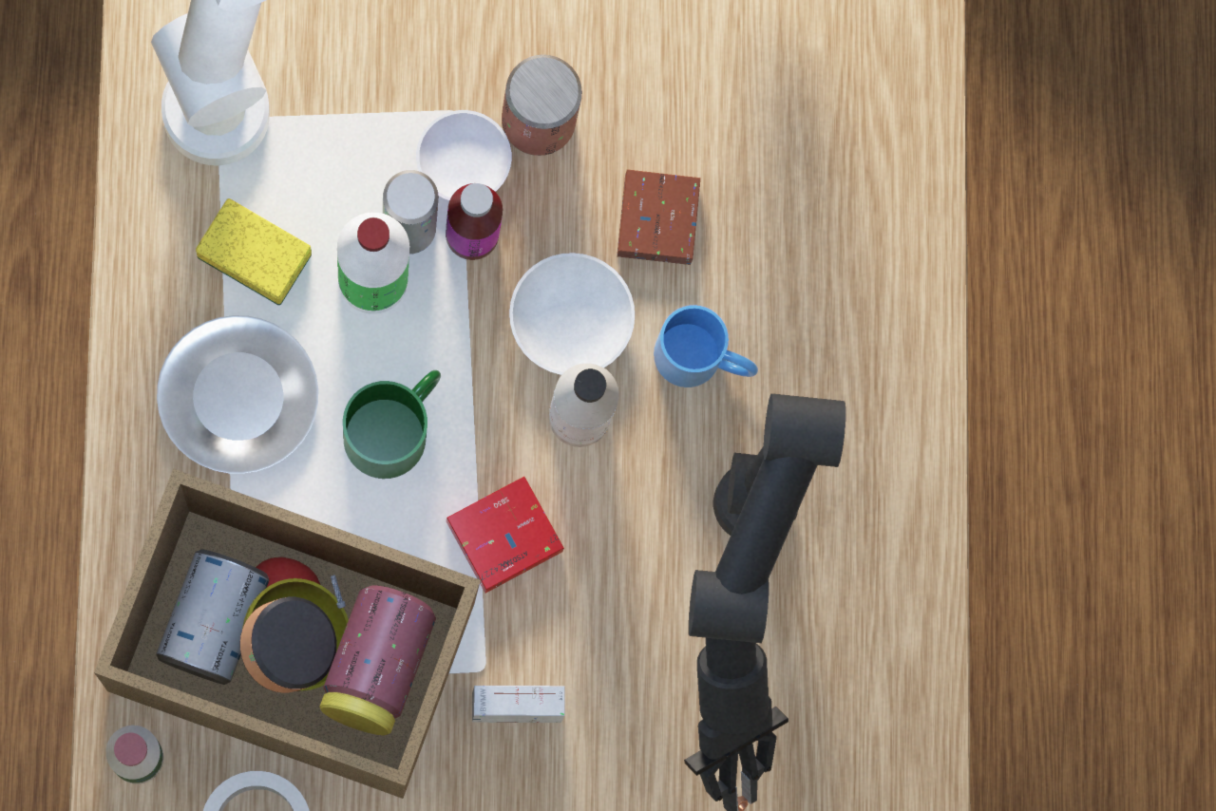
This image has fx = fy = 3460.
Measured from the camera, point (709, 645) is 3.03 m away.
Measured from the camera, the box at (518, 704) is 3.26 m away.
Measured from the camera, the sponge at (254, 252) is 3.35 m away.
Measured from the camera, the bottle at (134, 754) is 3.19 m away.
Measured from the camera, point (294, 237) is 3.36 m away.
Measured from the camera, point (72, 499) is 3.97 m away.
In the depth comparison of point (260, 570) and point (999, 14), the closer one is point (260, 570).
